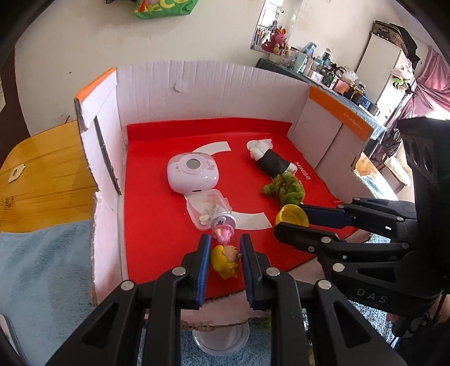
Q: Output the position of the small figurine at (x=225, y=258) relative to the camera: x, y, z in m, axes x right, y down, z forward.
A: [0.000, 0.041, 0.106]
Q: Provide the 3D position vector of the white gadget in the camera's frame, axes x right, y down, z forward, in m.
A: [-0.032, -0.022, 0.157]
